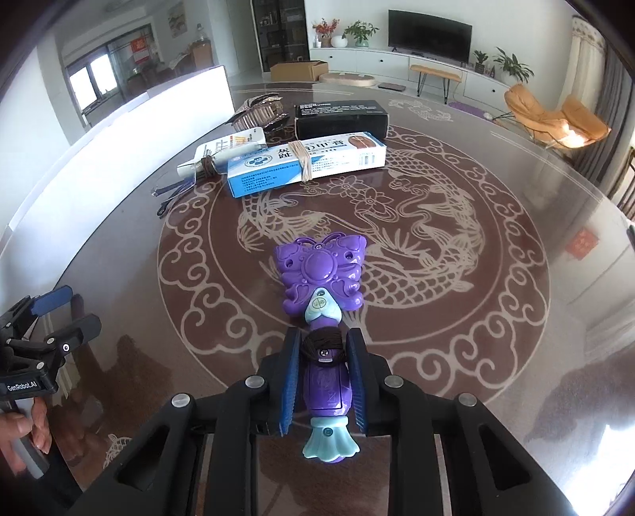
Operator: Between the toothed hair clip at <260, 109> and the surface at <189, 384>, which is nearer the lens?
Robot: the surface at <189, 384>
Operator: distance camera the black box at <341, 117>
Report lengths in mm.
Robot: ~226 millimeters
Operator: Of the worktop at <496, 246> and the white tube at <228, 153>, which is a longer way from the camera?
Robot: the white tube
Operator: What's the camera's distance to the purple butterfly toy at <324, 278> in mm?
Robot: ~131 millimeters
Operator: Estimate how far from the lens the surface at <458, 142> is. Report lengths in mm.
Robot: ~259 millimeters
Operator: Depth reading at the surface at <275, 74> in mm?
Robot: ~2147 millimeters
